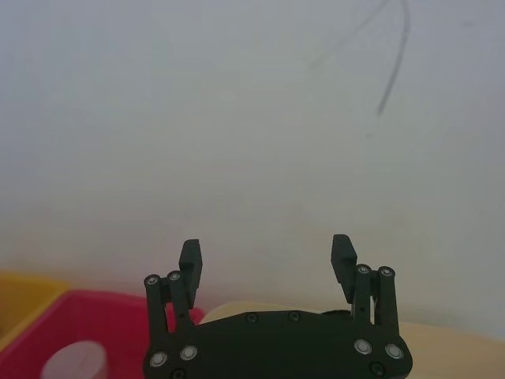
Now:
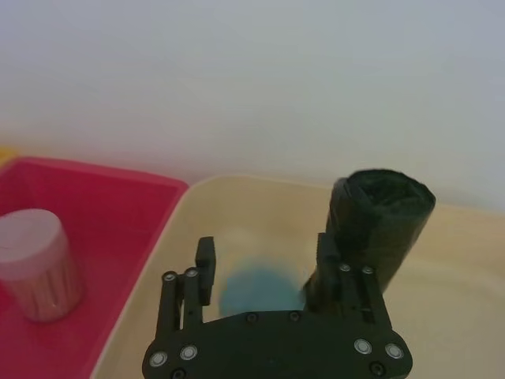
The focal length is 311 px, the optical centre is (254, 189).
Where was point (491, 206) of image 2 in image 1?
[462, 320]
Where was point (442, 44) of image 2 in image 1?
[387, 202]
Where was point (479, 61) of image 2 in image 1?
[417, 212]
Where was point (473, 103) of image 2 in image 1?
[422, 240]
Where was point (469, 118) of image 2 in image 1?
[422, 250]
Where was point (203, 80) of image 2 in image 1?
[213, 226]
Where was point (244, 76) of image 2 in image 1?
[244, 224]
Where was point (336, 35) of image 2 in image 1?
[310, 197]
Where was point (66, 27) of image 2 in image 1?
[115, 193]
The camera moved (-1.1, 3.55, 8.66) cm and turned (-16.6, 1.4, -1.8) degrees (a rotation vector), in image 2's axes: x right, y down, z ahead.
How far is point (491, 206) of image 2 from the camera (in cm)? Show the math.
Same point in image 1: (462, 320)
Lens distortion: small
Corrected for the turn = (462, 320) rotated by (16.6, -1.4, 1.8) degrees = (434, 227)
Parallax in x = 434 − 491 = -57 px
Pixels from centre = 434 − 254 = 180 px
Depth = (focal length × move right − pixels from centre × move ahead) ÷ parallax = (311 × (-1.1) − 180 × 8.66) ÷ (-57) = (-342.1 − 1558.8) ÷ (-57) = -1900.9 ÷ (-57) = 33.3 cm
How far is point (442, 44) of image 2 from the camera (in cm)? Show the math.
Same point in image 1: (387, 202)
Lens distortion: small
Corrected for the turn = (387, 202) rotated by (16.6, -1.4, 1.8) degrees = (383, 115)
Parallax in y = 115 − 44 = 71 px
Pixels from centre = 115 − 189 = -74 px
Depth = (focal length × move down − pixels from centre × move ahead) ÷ parallax = (311 × 3.55 − (-74) × 8.66) ÷ 71 = (1104.05 − (-640.84)) ÷ 71 = 1744.89 ÷ 71 = 24.6 cm
